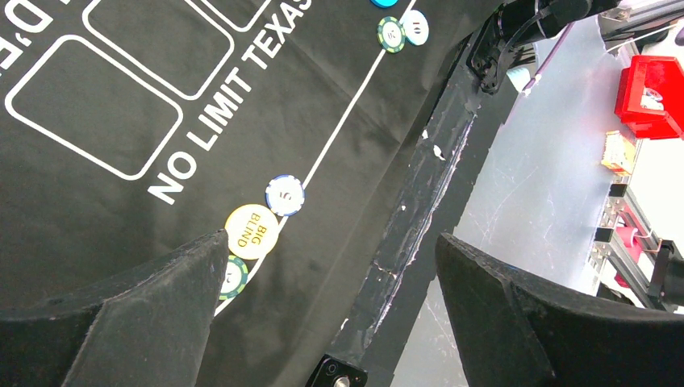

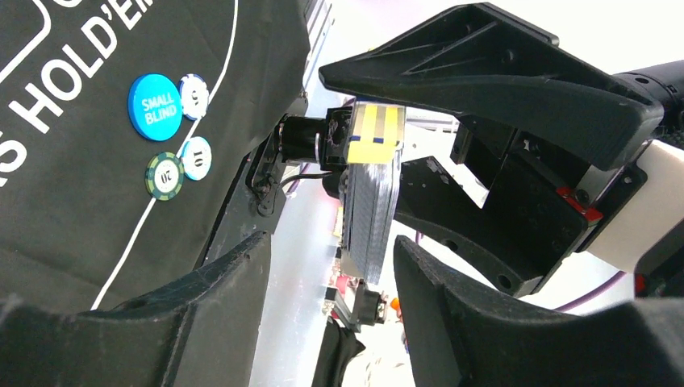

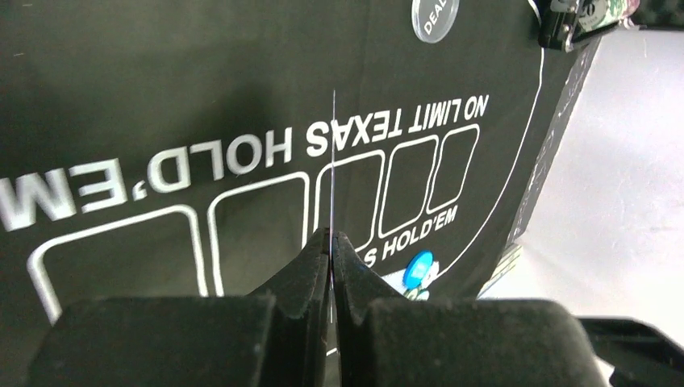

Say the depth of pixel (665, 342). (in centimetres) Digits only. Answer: 24.9
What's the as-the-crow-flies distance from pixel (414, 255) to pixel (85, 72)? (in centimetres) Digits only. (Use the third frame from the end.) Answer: 37.3
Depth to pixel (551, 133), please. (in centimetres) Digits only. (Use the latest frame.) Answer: 58.3
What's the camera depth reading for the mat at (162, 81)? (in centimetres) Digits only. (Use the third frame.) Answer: 15.2
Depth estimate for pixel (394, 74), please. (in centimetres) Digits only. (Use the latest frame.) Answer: 25.2
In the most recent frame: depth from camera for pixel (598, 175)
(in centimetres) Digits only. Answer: 61.9
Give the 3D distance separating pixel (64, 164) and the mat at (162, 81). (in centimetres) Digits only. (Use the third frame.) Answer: 5.2
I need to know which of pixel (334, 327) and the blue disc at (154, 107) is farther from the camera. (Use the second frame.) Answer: pixel (334, 327)
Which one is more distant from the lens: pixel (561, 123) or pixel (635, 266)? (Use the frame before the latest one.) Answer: pixel (635, 266)
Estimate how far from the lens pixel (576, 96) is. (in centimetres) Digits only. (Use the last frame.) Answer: 59.5
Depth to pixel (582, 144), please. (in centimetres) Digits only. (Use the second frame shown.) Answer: 11.6
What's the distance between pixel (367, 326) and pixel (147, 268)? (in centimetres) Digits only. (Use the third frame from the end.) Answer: 34.0
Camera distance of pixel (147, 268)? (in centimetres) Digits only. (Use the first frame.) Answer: 10.0
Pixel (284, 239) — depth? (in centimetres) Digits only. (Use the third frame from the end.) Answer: 34.0
